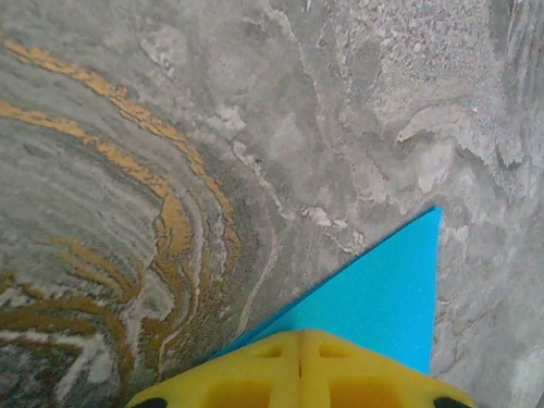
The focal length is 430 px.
> I'd like the distance from the camera to the paper at [384, 293].
12 cm
> From where the camera stands, is point [486, 307] or point [237, 324] closer?
point [237, 324]
> The paper at [384, 293] is how far from point [508, 45]?
11 cm
> How far into the scene is point [444, 155], counting from the camera?
13 cm
> how much behind point [386, 163] is point [508, 45]
4 cm
